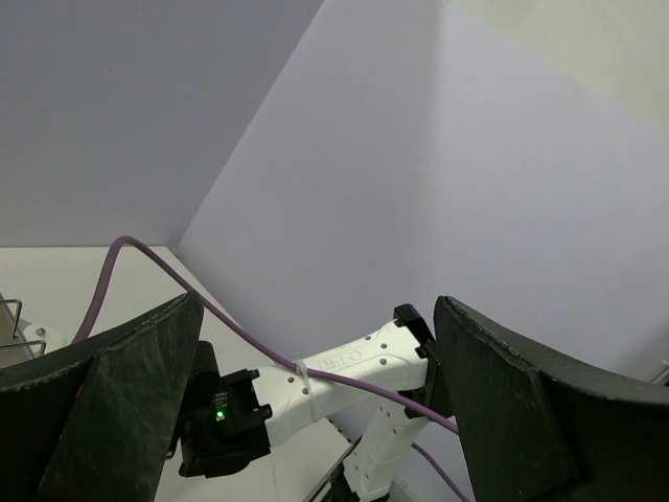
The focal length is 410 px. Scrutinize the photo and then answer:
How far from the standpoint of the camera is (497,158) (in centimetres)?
81.8

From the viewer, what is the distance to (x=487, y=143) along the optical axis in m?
0.824

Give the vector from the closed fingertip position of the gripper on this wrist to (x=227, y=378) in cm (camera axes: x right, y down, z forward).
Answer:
(-9.7, 10.3, 24.8)

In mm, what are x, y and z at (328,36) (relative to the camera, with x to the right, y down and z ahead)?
(-10, -513, 959)

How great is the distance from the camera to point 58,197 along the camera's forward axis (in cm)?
78.1

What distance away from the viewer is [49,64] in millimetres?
625

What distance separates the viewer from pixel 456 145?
2.786ft

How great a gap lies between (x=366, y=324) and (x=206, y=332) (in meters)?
0.364

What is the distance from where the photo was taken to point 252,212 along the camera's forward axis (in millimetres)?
1057

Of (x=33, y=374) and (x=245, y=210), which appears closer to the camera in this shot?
(x=33, y=374)

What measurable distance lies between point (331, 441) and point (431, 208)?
21.44 inches

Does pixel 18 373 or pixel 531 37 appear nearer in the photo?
pixel 18 373

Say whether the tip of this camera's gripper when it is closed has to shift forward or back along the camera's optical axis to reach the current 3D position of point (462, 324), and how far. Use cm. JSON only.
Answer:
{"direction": "back", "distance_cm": 3.2}

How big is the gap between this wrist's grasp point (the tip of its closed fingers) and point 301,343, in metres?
0.880

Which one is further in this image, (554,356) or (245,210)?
(245,210)

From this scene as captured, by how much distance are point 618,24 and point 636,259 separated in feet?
1.405

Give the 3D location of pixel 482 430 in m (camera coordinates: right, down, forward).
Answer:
(0.037, 0.044, 0.102)

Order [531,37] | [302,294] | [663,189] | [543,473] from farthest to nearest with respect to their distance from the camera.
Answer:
1. [302,294]
2. [531,37]
3. [663,189]
4. [543,473]

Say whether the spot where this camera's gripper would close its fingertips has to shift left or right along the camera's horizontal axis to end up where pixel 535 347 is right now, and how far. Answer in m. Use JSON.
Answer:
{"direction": "right", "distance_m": 0.053}

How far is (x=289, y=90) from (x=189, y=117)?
0.256 metres

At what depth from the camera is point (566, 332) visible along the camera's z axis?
2.541ft

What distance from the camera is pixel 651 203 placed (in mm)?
718

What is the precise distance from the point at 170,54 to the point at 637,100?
0.858 metres

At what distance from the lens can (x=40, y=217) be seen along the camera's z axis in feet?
2.562

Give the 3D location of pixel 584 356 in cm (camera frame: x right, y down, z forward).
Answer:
(47.4, 19.3, 76.3)

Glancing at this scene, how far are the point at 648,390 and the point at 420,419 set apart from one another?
1.547 ft

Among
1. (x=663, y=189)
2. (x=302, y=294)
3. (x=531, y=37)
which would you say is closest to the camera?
(x=663, y=189)
